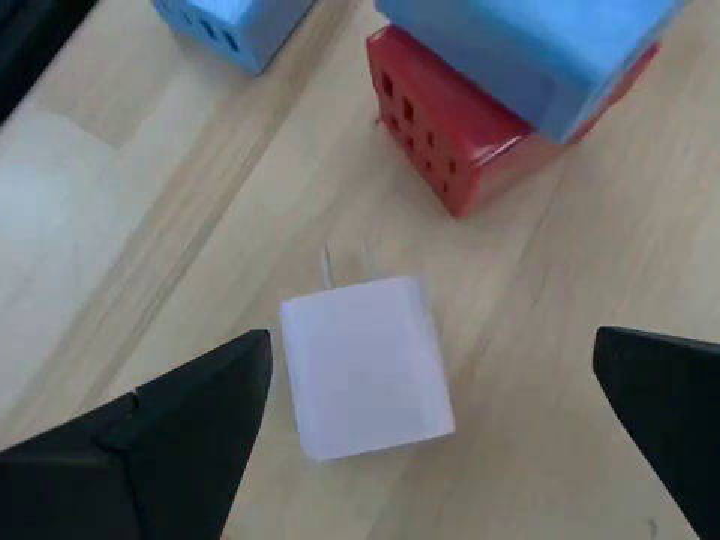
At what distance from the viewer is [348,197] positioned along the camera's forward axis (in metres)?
0.167

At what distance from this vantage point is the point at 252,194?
172 mm

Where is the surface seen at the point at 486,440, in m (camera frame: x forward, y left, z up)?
(0.146, -0.039, -0.052)

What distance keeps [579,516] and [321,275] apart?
0.353 feet

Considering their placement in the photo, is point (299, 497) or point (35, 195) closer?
point (299, 497)

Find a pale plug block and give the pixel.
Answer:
(365,368)

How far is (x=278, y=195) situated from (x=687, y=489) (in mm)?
139

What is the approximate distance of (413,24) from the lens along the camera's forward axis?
109mm

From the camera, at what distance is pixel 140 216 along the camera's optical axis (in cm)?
17.4

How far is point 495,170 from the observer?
127 millimetres

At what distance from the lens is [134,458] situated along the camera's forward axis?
0.062 metres

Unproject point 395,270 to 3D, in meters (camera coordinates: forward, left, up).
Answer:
(0.160, -0.012, 0.000)

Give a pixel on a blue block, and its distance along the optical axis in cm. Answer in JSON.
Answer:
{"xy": [531, 44], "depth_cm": 8.5}

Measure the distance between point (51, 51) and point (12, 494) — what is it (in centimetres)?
20.2

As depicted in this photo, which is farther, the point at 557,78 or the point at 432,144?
the point at 432,144

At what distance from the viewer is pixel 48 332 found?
0.555 ft

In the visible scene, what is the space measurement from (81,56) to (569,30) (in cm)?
18.4

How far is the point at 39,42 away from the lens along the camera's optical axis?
0.195m
